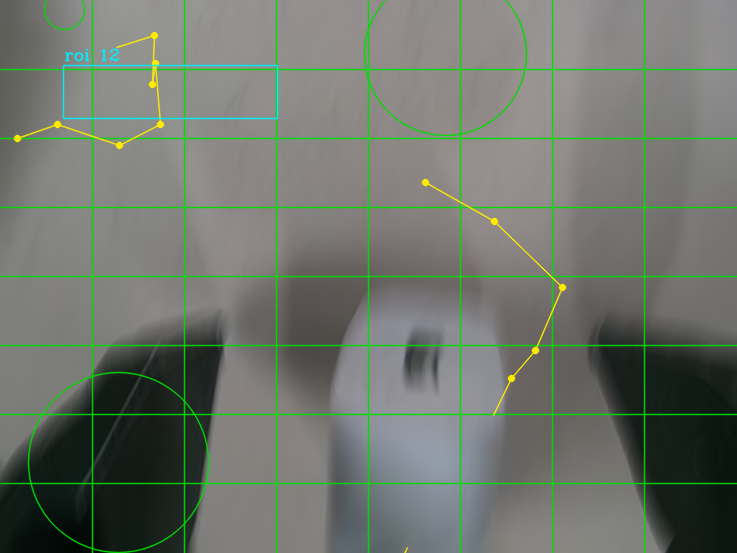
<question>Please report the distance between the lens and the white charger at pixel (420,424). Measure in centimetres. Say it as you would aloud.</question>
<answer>seven centimetres</answer>
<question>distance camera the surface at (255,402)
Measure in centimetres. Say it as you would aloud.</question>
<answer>eleven centimetres</answer>
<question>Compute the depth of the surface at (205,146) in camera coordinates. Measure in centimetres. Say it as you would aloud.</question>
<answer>ten centimetres</answer>
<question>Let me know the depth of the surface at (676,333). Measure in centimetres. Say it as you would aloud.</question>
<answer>ten centimetres</answer>
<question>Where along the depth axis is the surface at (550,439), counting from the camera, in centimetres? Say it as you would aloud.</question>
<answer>eleven centimetres</answer>
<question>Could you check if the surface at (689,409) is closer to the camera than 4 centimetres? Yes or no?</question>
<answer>no</answer>
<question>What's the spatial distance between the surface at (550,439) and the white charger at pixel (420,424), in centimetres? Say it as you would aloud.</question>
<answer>four centimetres</answer>
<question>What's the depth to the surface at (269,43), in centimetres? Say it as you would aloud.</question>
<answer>nine centimetres</answer>
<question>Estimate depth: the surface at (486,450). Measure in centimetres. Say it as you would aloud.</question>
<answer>eight centimetres</answer>
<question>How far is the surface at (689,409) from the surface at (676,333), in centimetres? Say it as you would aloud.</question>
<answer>three centimetres</answer>
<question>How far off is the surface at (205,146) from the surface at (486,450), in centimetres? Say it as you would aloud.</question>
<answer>six centimetres</answer>
